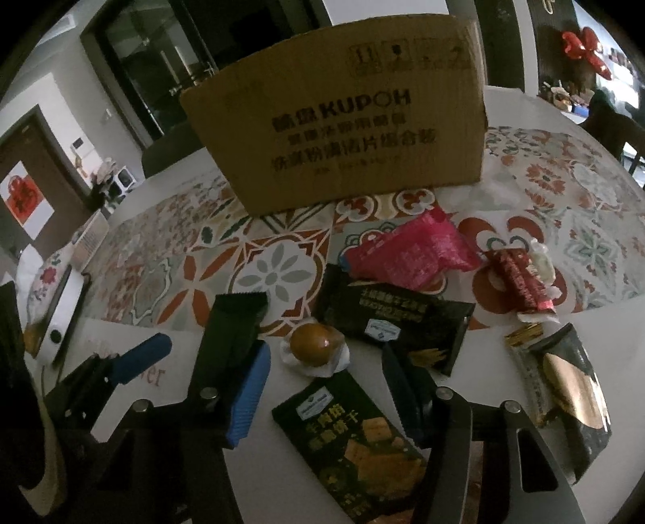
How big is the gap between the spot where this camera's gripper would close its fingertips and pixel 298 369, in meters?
0.026

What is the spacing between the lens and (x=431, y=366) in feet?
0.364

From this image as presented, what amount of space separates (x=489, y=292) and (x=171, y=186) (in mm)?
642

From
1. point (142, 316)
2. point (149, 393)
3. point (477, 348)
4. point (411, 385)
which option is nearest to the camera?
point (411, 385)

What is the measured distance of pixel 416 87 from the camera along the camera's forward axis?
4.89 inches

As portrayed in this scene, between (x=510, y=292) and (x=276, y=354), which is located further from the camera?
(x=276, y=354)

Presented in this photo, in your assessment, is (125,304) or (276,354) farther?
(125,304)

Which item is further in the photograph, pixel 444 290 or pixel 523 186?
pixel 523 186

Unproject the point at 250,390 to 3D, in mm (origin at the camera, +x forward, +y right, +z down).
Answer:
(88, -30, 44)

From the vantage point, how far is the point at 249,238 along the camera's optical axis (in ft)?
0.769

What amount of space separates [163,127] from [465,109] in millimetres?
2037

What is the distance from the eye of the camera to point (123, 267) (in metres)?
0.328

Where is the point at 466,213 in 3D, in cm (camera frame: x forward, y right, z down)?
(17.1, 11.2, -5.2)

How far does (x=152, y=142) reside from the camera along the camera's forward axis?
4.431ft

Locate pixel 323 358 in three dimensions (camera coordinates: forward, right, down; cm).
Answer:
(12.9, -0.2, 4.4)

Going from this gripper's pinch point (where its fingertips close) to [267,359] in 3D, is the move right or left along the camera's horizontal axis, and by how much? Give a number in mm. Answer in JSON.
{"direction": "left", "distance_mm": 30}

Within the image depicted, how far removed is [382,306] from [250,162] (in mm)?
160

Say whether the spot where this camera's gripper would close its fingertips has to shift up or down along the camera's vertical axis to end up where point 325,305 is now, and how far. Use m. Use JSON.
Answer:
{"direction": "up", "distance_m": 0.020}

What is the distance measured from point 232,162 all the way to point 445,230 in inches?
7.01

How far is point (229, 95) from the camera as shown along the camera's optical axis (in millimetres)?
136

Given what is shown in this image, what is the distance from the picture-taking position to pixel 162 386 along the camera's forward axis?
161mm

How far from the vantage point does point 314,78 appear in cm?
12.8

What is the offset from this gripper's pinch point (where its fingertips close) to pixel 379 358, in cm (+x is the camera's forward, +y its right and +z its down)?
(0.1, 2.8, 0.8)

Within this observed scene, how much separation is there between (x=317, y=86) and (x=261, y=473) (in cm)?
24.6

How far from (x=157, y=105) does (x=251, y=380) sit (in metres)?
2.041

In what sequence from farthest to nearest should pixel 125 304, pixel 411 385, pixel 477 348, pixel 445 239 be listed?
1. pixel 125 304
2. pixel 445 239
3. pixel 477 348
4. pixel 411 385

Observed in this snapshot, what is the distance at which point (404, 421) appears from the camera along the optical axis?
7.5 centimetres
